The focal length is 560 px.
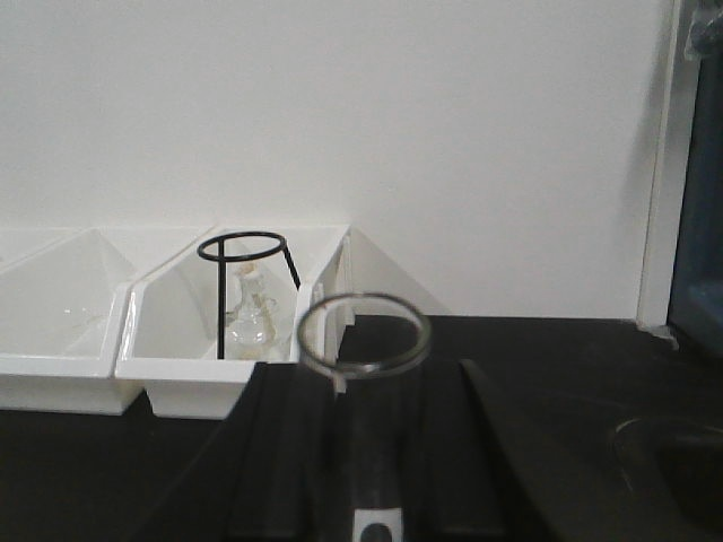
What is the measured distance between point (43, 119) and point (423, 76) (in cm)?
42.7

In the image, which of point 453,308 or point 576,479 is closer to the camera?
point 576,479

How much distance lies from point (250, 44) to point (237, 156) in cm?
11.7

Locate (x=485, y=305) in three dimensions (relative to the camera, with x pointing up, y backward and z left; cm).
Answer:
(-6.0, -63.3, -14.1)

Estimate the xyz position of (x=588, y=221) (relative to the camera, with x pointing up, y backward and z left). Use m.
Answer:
(0.032, -0.586, -0.237)

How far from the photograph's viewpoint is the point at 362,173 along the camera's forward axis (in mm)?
605

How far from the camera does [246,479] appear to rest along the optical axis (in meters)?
0.080

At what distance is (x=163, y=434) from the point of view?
0.461 meters

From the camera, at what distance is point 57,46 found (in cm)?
60.8

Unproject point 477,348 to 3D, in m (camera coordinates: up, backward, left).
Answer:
(-0.097, -0.566, -0.118)

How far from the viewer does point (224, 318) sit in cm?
49.4

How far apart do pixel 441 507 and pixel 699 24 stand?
0.499m

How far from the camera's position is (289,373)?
10.7cm

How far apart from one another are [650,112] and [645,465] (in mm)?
332

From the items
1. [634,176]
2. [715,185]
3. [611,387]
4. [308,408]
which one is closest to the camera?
[308,408]

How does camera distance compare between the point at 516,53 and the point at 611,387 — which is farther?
the point at 516,53

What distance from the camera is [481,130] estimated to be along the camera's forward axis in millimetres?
573

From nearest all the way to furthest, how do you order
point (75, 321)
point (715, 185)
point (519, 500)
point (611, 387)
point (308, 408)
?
1. point (519, 500)
2. point (308, 408)
3. point (611, 387)
4. point (715, 185)
5. point (75, 321)

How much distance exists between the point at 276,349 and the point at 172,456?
0.427 ft

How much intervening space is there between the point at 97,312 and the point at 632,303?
1.960 ft

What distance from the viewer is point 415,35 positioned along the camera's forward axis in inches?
21.80

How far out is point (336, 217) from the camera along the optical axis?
0.626 m

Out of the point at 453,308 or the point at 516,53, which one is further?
the point at 453,308
